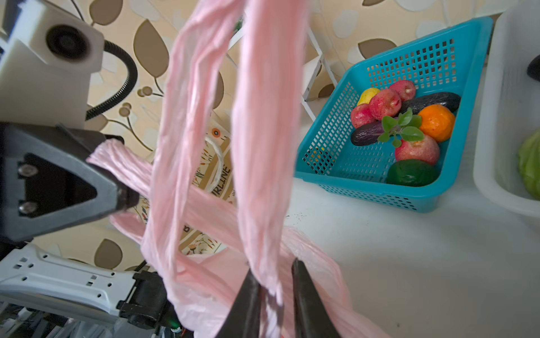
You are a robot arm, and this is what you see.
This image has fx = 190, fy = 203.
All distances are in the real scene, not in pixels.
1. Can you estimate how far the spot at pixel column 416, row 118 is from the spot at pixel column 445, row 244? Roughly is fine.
19 cm
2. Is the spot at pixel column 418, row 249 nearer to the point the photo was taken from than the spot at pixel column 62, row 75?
no
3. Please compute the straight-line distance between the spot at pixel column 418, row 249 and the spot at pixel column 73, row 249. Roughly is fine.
87 cm
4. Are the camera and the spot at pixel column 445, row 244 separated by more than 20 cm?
yes
